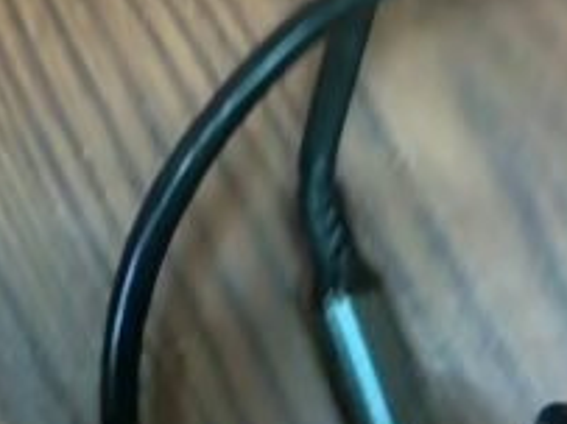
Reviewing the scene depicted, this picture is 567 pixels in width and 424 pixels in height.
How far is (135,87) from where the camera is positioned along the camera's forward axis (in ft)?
0.451

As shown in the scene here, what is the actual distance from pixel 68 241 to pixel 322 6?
5.2 centimetres

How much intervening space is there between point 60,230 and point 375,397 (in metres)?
0.050

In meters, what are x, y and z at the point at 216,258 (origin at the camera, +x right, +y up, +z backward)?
(-0.010, -0.007, -0.135)

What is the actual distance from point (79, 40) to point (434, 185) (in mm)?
57

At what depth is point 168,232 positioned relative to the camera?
0.132 meters

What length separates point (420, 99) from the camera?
0.139 metres

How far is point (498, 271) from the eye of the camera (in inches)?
5.37

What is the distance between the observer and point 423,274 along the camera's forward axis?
0.446 feet

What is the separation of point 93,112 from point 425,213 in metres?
0.051

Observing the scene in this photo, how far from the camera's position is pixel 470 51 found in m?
0.141

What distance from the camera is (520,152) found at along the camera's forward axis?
139mm

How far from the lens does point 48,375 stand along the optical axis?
5.16 inches

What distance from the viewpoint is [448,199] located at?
137 millimetres

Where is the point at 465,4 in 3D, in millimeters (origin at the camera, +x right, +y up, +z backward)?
(27, 32, -142)

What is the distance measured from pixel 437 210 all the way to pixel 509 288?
0.014m

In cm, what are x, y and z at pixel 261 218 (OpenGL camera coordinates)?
(-0.4, -0.1, -13.6)
